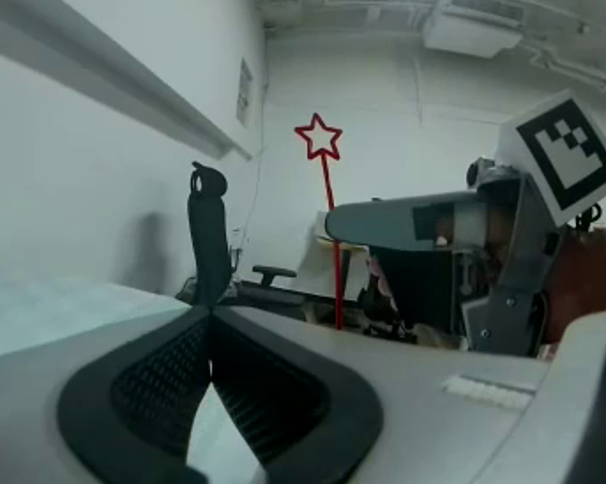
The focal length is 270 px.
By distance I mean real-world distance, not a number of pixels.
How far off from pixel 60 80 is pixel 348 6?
291.6 centimetres

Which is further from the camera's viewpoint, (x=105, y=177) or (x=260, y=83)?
(x=260, y=83)

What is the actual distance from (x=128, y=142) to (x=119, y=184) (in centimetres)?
20.0

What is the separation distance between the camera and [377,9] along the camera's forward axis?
2.274 metres

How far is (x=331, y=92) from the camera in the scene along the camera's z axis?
2.723 meters

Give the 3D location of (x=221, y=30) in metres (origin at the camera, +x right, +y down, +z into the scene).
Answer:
(-0.440, -1.368, 1.336)

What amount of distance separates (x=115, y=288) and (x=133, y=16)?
91.3 centimetres

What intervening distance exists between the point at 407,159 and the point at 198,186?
2356mm

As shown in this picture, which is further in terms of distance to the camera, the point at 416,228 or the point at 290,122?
the point at 290,122

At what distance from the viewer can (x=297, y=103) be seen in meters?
2.747

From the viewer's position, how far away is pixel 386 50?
2640 millimetres

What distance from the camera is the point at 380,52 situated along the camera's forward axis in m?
2.646

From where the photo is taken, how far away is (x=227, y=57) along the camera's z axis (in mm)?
1520

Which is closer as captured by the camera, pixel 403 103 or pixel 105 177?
pixel 105 177

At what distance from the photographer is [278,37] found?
2624 mm

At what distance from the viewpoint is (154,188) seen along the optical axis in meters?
1.233

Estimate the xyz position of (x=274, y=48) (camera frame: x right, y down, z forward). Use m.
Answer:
(-0.192, -2.258, 2.660)
